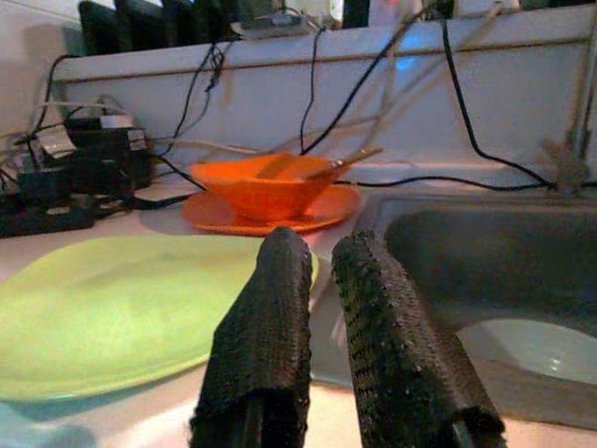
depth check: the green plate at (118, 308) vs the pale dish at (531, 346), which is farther Looks like the pale dish.
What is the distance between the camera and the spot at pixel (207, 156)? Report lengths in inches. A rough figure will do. Somewhere near 26 in.
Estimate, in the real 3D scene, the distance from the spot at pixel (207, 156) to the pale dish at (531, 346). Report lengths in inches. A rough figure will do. Approximately 22 in.
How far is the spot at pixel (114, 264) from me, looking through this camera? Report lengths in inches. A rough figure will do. About 13 in.
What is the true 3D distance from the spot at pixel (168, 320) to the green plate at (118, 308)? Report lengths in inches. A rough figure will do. Around 2 in, point to point.
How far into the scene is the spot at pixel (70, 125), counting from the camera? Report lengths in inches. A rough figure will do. 25 in from the camera.
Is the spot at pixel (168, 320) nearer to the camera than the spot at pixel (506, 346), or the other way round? the spot at pixel (168, 320)
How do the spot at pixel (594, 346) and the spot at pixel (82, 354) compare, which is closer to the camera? The spot at pixel (82, 354), I think.
